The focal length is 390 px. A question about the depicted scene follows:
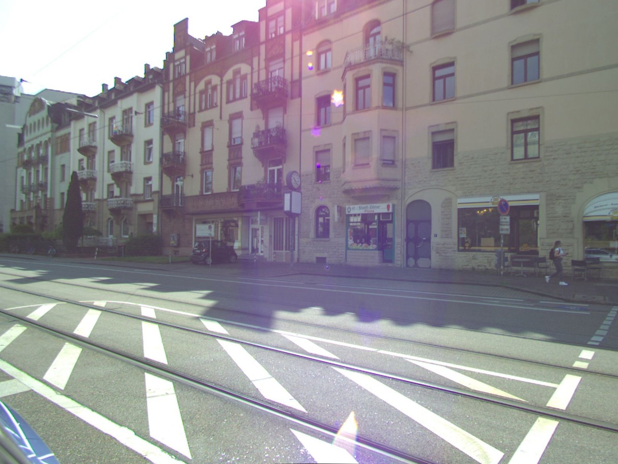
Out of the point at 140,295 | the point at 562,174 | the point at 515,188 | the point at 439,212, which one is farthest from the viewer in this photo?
the point at 439,212

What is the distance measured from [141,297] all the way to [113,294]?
0.99m

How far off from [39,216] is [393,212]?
48.2 metres

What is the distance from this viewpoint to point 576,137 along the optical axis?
1612cm

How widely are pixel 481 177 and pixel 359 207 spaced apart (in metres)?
6.81

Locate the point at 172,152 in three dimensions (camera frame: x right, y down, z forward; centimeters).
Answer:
(-1219, -687, 3476)

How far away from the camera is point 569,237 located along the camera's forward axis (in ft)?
52.9

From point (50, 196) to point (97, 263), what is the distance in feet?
96.8

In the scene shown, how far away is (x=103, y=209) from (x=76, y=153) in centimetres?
1020

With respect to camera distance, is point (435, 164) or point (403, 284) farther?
point (435, 164)

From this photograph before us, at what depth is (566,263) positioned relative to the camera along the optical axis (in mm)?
16115

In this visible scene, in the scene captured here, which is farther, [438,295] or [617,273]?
[617,273]

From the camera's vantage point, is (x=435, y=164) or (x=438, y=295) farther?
(x=435, y=164)

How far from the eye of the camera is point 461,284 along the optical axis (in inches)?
585

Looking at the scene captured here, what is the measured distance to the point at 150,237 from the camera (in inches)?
1345

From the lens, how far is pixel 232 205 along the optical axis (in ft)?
96.8

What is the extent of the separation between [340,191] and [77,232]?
25.5 m

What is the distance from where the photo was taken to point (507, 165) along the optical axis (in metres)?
17.8

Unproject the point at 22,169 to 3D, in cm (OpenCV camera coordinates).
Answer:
(-4282, -912, 5898)

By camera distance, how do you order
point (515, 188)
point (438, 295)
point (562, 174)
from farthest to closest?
1. point (515, 188)
2. point (562, 174)
3. point (438, 295)

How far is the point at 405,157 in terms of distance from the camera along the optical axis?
20877mm

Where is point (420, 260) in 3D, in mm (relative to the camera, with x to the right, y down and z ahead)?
(5967, 1496, 20369)

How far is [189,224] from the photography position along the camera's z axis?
32.7 meters
